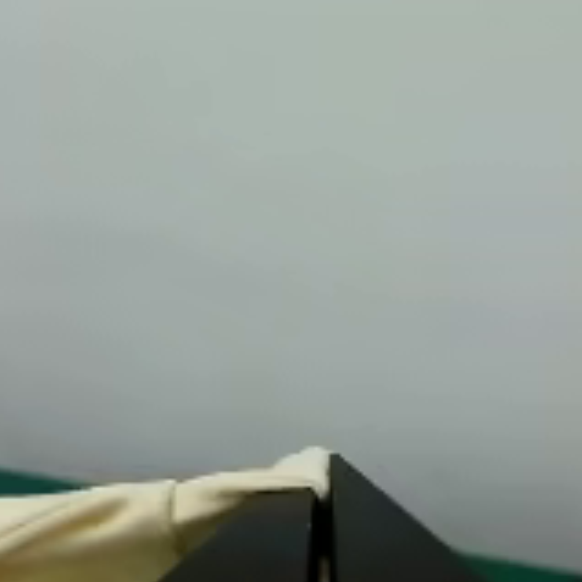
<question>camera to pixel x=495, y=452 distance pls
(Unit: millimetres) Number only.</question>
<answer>693</answer>
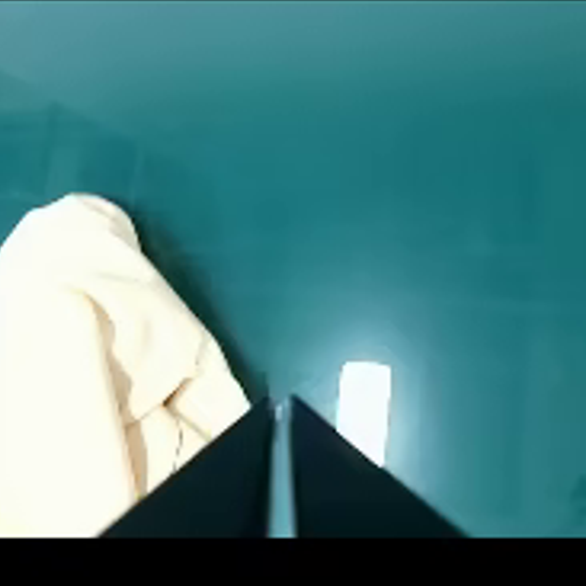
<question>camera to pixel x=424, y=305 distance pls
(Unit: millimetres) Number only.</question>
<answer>497</answer>
